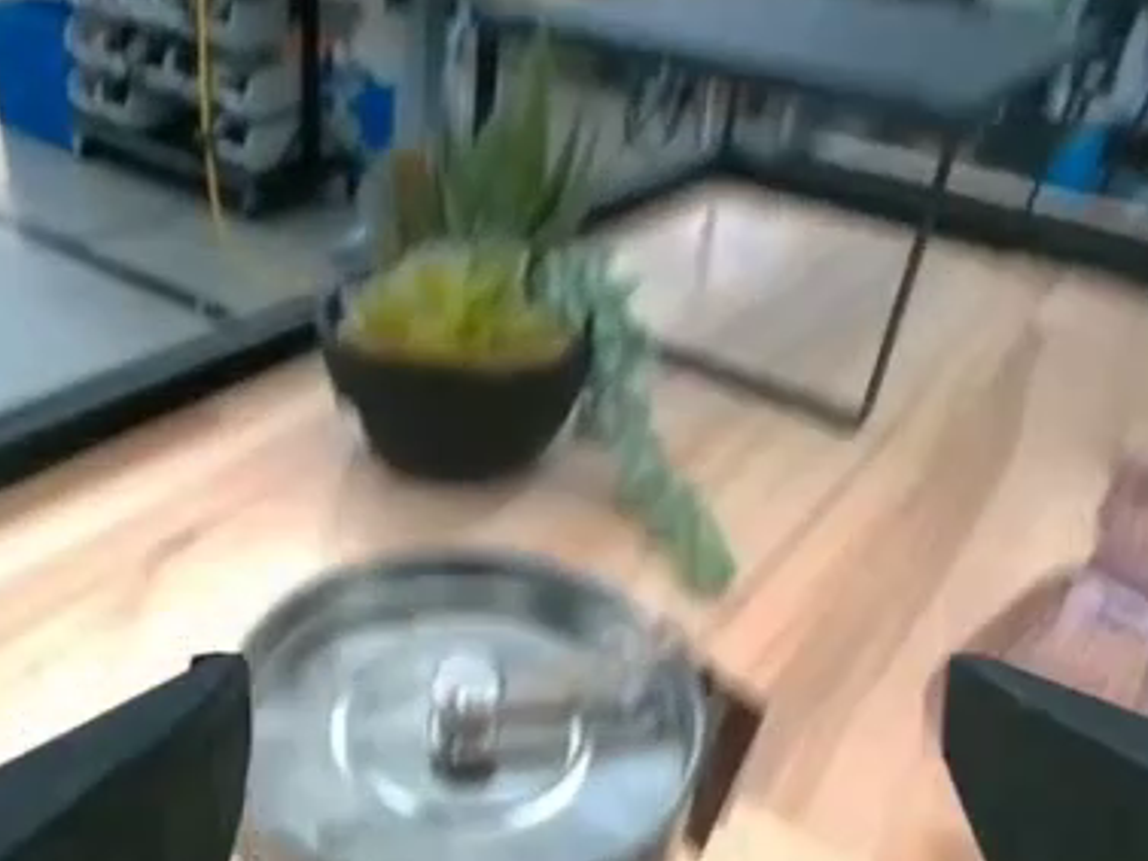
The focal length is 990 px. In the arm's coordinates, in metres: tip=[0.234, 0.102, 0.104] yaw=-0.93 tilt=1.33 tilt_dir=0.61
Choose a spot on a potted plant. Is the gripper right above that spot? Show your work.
Potted plant: at (488, 339)
Going straight down, the gripper lands: below the image
Error right in the image ≈ -0.015 m
Error up in the image ≈ 0.224 m
Image right, in the arm's axes = (cos(yaw), sin(yaw)) = (cos(-0.93), sin(-0.93)) = (0.598, -0.802)
Image up, in the arm's axes = (-sin(yaw), cos(yaw)) = (0.802, 0.598)
Move = error right · image right + error up · image up = -0.015 · (0.598, -0.802) + 0.224 · (0.802, 0.598) = (0.171, 0.146) m
New position = tip + move = (0.234, 0.102) + (0.171, 0.146) = (0.405, 0.248) m
Length of the move = √(0.171² + 0.146²) = 0.225 m
Lined up (within 0.02 m)? 0.225 ≥ 0.02, so no
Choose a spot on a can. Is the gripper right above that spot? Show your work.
Can: at (482, 707)
Going straight down, the gripper lands: below the image
Error right in the image ≈ -0.012 m
Error up in the image ≈ 0.038 m
Image right, in the arm's axes = (cos(yaw), sin(yaw)) = (cos(-0.93), sin(-0.93)) = (0.598, -0.802)
Image up, in the arm's axes = (-sin(yaw), cos(yaw)) = (0.802, 0.598)
Move = error right · image right + error up · image up = -0.012 · (0.598, -0.802) + 0.038 · (0.802, 0.598) = (0.023, 0.032) m
New position = tip + move = (0.234, 0.102) + (0.023, 0.032) = (0.257, 0.134) m
Length of the move = √(0.023² + 0.032²) = 0.039 m
Lined up (within 0.02 m)? 0.039 ≥ 0.02, so no
